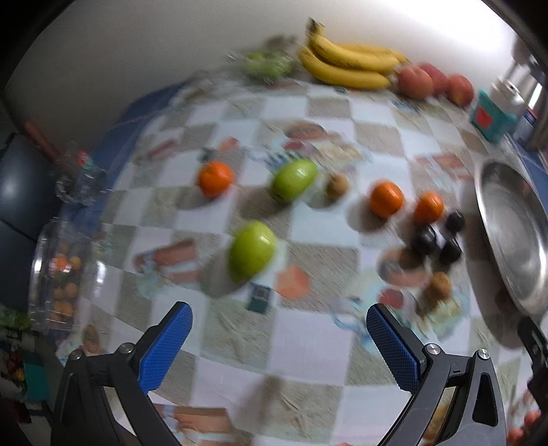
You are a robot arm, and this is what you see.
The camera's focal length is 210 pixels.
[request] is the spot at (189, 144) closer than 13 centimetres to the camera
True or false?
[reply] false
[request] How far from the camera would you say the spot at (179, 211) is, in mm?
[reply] about 228 millimetres
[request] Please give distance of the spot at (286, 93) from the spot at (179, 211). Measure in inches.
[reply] about 10.0 inches
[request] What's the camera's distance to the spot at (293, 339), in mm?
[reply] about 159 millimetres
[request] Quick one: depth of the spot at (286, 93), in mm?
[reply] about 287 millimetres
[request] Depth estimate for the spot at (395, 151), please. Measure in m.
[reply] about 0.215 metres
